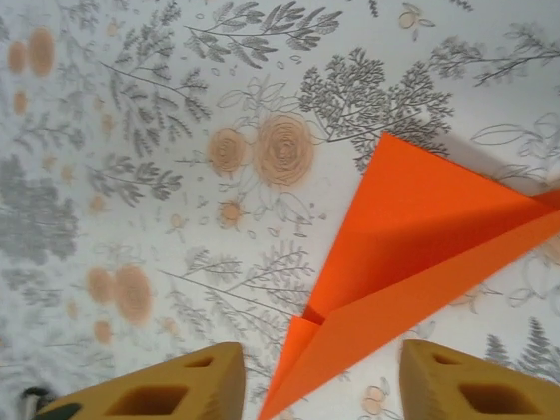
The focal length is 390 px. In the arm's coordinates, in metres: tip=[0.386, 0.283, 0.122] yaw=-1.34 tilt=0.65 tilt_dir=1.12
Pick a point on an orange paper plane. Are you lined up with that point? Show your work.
Orange paper plane: pixel (431, 227)
Spot straight below the gripper: (426, 284)
Gap right in the image ≈ -0.001 m
Gap up in the image ≈ 0.024 m
Image right, in the arm's axes = (cos(yaw), sin(yaw)) = (cos(-1.34), sin(-1.34)) = (0.229, -0.973)
Image up, in the arm's axes = (-sin(yaw), cos(yaw)) = (0.973, 0.229)
Move = gap right * image right + gap up * image up = -0.001 * (0.229, -0.973) + 0.024 * (0.973, 0.229) = (0.023, 0.006) m
New position = tip + move = (0.386, 0.283) + (0.023, 0.006) = (0.409, 0.289) m
Length of the move = sqrt(0.023^2 + 0.006^2) = 0.024 m
Lined up (within 0.02 m)? 0.024 >= 0.02, so no
